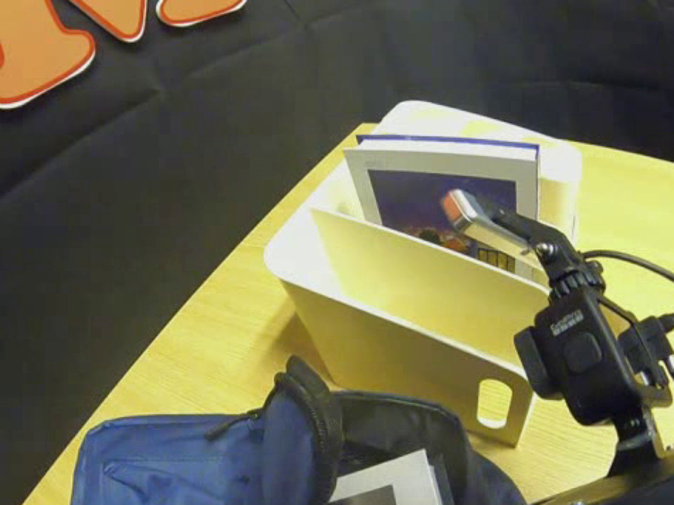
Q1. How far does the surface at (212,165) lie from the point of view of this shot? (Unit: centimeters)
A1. That's 58.3 centimeters.

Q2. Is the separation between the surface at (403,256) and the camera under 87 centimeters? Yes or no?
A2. Yes.

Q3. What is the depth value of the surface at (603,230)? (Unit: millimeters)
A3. Looks like 583 millimeters.

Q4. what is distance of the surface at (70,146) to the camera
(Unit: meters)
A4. About 0.390 meters.

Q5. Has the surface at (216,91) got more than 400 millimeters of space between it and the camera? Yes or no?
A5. Yes.

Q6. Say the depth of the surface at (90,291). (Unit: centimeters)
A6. It's about 46.1 centimeters away.

